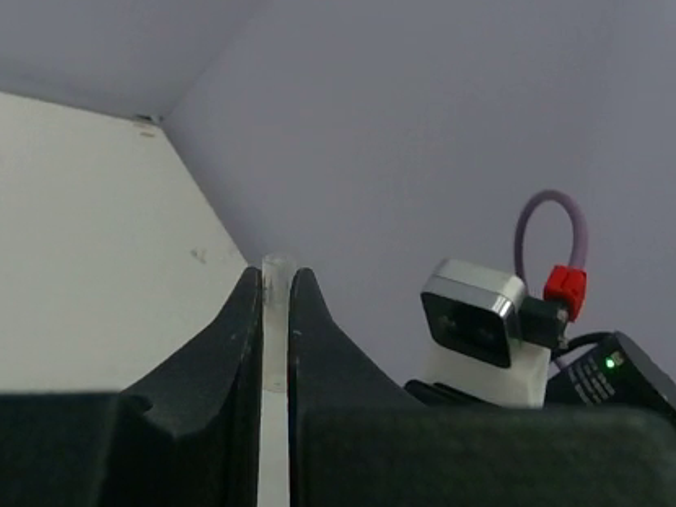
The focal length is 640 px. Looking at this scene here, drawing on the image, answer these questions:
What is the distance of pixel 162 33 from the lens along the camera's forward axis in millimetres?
860

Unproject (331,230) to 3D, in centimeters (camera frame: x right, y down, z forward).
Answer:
(-1.0, -3.3, 89.5)

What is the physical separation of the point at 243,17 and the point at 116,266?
1.497 ft

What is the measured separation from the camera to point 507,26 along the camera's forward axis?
30.75 inches

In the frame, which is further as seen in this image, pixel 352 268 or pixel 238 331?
pixel 352 268

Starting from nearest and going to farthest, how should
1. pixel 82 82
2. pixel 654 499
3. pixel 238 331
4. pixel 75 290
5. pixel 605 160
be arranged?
1. pixel 654 499
2. pixel 238 331
3. pixel 75 290
4. pixel 605 160
5. pixel 82 82

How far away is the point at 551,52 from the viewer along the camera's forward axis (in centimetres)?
75.9

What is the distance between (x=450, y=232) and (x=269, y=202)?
0.276 meters

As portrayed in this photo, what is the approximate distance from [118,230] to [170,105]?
346 millimetres

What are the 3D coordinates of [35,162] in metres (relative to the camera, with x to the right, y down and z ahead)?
(-0.346, -0.104, 0.702)

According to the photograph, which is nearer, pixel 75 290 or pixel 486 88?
pixel 75 290

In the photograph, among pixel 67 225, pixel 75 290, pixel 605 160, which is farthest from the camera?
pixel 605 160

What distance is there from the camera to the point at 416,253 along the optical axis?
841mm

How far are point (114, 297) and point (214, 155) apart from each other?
15.05 inches

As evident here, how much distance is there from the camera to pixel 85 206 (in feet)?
2.356

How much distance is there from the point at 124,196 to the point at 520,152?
0.496 m

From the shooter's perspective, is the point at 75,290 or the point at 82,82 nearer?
the point at 75,290

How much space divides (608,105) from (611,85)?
0.074 feet

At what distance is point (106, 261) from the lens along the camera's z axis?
0.686m

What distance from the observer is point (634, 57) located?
0.718m

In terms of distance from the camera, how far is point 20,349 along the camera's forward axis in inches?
20.83

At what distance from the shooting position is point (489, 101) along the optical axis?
0.794m

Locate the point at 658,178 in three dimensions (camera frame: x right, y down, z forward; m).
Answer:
(0.355, -0.084, 0.712)
